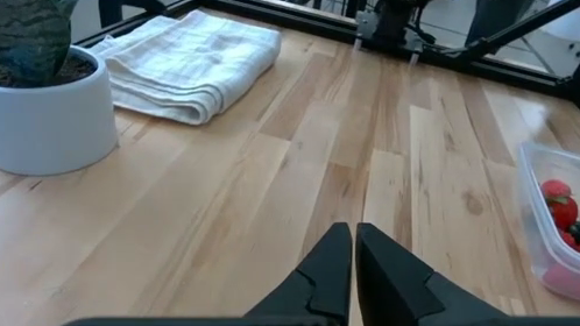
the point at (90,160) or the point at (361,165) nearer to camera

point at (90,160)

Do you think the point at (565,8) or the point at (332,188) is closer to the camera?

point at (332,188)

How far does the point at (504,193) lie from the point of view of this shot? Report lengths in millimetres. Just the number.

388

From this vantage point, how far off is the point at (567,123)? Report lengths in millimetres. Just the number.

573

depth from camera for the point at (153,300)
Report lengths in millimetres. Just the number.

241

